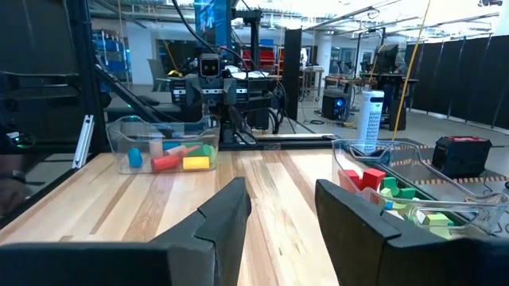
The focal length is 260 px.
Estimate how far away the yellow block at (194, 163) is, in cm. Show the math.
Actual size ≈ 6.1 cm
Endpoints: (183, 163), (209, 163)
Apparent size = 209 − 183 = 26 px
Distance from the camera = focal length × actual size / apparent size = 260 × 6.1 / 26 = 61.0 cm
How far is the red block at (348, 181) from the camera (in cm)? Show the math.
Actual size ≈ 3.9 cm
Endpoints: (339, 181), (360, 181)
Apparent size = 360 − 339 = 21 px
Distance from the camera = focal length × actual size / apparent size = 260 × 3.9 / 21 = 48.3 cm
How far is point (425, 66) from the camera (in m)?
5.761
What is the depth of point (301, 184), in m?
0.566
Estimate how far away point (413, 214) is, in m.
0.408
